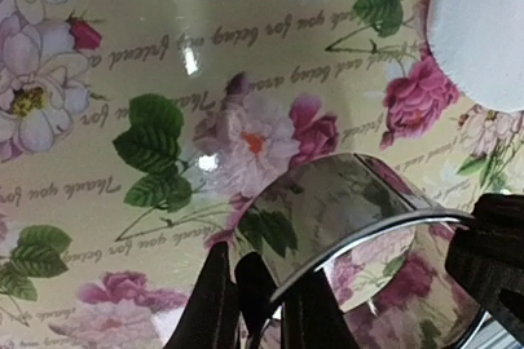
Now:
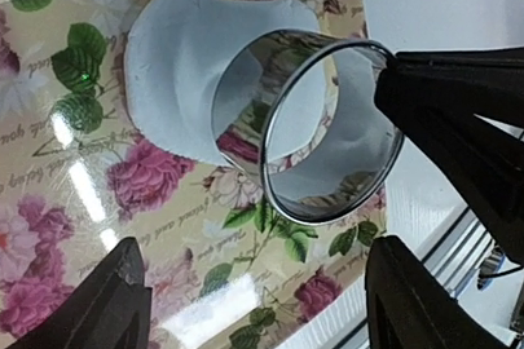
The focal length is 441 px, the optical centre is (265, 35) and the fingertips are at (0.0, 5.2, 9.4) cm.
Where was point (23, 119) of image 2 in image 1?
[327, 5]
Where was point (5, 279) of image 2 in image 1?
[242, 193]
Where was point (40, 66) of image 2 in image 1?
out of view
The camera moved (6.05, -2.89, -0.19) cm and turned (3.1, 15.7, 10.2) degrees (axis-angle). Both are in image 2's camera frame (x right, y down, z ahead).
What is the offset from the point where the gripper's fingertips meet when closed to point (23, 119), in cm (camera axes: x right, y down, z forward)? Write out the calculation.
In image 1: (327, 5)
Lens distortion: too large to triangulate
Depth ≈ 12.6 cm
Right of the camera ≈ -7.8 cm
Down from the camera ≈ 2.7 cm
From the fingertips = (right, down, depth) - fingertips = (-7.8, 2.7, 12.6) - (0.0, 5.2, 9.4) = (-7.8, -2.5, 3.2) cm
Is that point where the fingertips would close? no
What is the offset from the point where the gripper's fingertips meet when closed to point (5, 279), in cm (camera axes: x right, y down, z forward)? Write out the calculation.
In image 1: (242, 193)
Lens distortion: too large to triangulate
Depth ≈ 12.0 cm
Right of the camera ≈ -9.1 cm
Down from the camera ≈ 8.6 cm
From the fingertips = (right, down, depth) - fingertips = (-9.1, 8.6, 12.0) - (0.0, 5.2, 9.4) = (-9.1, 3.4, 2.6) cm
Is that point where the fingertips would close? no
